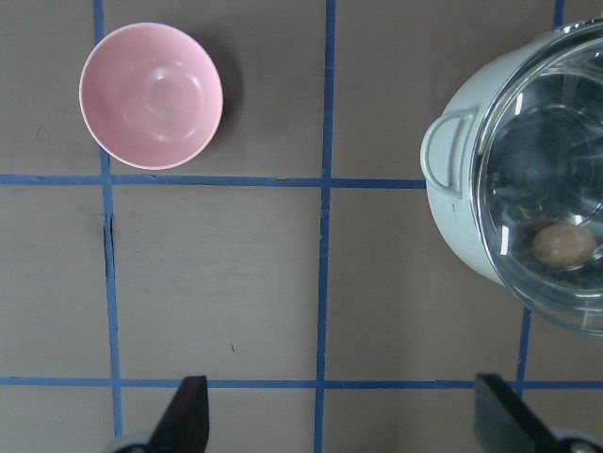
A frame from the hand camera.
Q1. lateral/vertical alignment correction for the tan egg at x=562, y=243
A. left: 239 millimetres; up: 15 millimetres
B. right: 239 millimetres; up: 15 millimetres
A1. B

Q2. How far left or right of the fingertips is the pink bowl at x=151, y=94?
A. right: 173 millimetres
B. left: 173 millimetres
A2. B

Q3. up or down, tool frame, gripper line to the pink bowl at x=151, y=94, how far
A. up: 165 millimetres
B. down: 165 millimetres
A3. A

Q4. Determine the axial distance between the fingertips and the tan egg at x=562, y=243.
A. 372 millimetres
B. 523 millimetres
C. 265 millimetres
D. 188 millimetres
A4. C

